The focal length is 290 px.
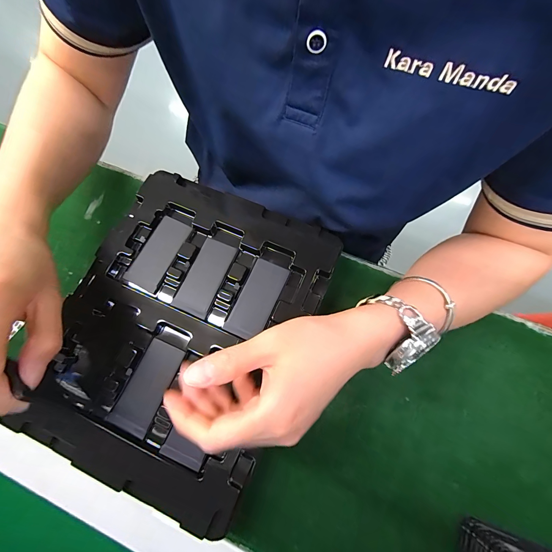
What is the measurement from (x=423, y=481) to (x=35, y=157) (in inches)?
17.74

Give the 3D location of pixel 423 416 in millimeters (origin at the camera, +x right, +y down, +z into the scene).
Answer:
(140, 134, 276)

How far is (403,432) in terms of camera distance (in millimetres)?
272

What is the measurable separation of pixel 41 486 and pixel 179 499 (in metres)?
0.117

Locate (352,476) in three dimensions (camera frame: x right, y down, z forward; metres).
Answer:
(0.071, 0.186, 0.264)

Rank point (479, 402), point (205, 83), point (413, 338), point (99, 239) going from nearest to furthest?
point (413, 338)
point (205, 83)
point (479, 402)
point (99, 239)

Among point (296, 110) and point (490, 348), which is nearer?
point (296, 110)

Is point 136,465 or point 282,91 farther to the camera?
point 136,465

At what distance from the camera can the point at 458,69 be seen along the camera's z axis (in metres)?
0.169

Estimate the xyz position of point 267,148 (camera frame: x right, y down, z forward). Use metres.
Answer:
(-0.007, -0.106, 0.242)

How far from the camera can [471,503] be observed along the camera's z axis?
0.821 feet

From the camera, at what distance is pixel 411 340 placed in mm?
210

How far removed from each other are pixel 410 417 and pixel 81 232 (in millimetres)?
416

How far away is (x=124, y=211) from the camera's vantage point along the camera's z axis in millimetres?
356

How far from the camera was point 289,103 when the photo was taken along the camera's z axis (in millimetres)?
215

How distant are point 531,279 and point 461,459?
17.7cm

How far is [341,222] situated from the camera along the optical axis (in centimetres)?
27.2

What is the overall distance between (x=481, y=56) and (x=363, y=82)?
6.2 centimetres

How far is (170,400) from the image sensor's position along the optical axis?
18.6 centimetres

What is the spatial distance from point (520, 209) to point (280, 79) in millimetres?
217

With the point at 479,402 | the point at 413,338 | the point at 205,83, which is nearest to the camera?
the point at 413,338

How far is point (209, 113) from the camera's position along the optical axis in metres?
0.269
